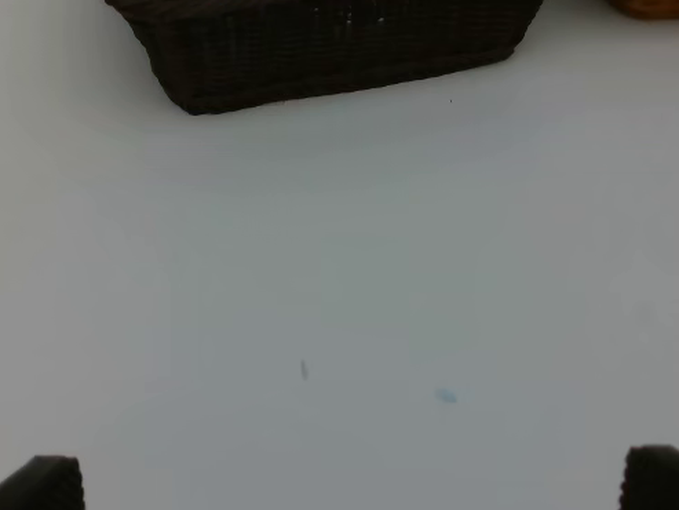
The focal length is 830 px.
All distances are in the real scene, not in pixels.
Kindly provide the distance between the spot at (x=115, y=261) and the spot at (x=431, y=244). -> 17.7 cm
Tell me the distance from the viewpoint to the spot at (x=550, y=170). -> 51.4 cm
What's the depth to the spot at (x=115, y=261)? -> 45.8 cm
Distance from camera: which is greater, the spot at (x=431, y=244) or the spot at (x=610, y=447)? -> the spot at (x=431, y=244)
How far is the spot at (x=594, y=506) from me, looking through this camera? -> 38.3 cm
